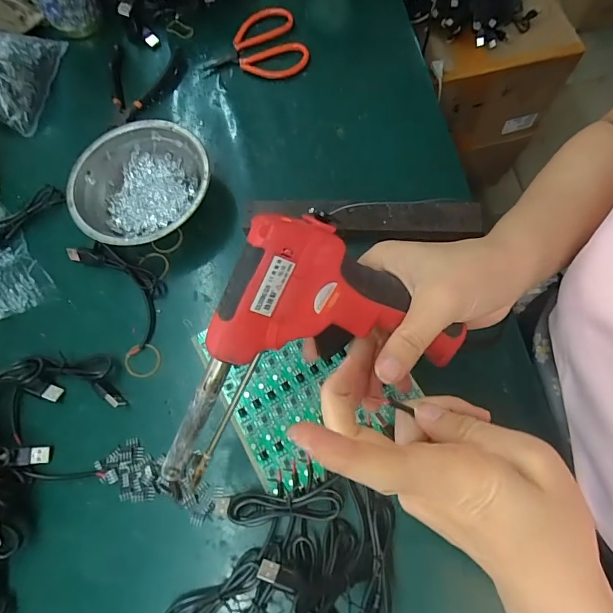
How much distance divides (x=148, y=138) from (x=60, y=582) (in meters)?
0.373

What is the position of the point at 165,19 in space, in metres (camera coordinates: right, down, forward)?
(-0.162, -0.331, 0.470)

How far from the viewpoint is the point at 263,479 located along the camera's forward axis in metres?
0.323

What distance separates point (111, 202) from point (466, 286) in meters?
0.338

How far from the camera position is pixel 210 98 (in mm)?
434

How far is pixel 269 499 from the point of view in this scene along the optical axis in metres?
0.306

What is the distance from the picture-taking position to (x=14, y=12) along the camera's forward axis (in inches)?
17.69

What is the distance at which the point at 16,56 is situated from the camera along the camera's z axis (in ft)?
1.388

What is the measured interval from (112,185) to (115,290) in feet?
0.354

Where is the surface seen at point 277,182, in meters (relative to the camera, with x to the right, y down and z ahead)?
(-0.028, -0.120, 0.395)

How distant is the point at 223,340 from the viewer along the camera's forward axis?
0.731ft

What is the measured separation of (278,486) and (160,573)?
10.3 centimetres

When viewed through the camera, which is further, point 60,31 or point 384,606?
point 60,31

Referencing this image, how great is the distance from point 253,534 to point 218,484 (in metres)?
0.044

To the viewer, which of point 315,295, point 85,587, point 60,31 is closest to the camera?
point 315,295

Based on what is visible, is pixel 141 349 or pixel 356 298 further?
pixel 141 349

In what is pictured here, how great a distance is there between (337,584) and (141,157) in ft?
1.309

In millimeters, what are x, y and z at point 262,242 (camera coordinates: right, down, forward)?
(-22, -32, 208)

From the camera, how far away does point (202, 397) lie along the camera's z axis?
0.790 feet

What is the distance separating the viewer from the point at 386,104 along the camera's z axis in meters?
0.412

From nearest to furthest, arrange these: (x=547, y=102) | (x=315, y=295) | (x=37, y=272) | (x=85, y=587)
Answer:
(x=315, y=295) → (x=85, y=587) → (x=37, y=272) → (x=547, y=102)

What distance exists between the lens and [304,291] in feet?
0.736

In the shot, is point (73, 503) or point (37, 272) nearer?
point (73, 503)
